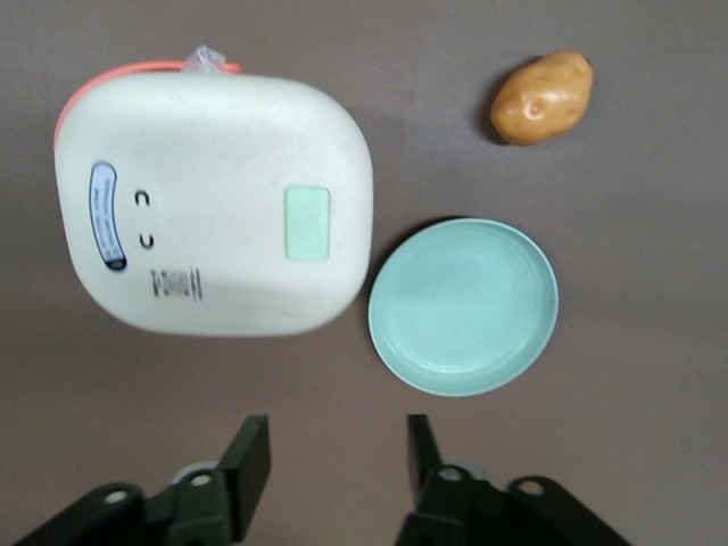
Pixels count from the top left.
What's the minimum gripper opening that fits around the cooker at (217, 205)?
(a) 27.4 cm
(b) 18.2 cm
-> (b) 18.2 cm
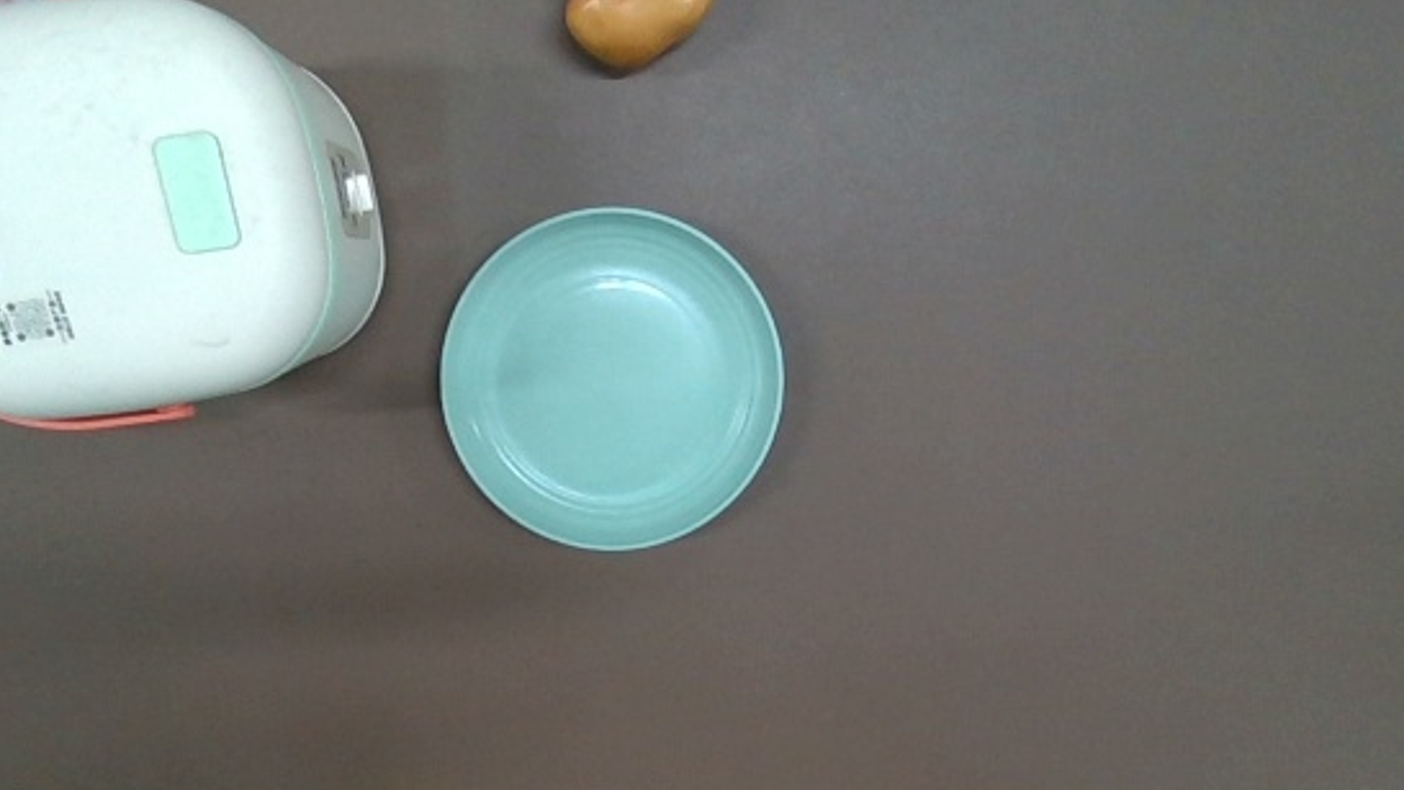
What's the minimum gripper opening that fits around the panel at (194, 189)?
-> 2.5 cm
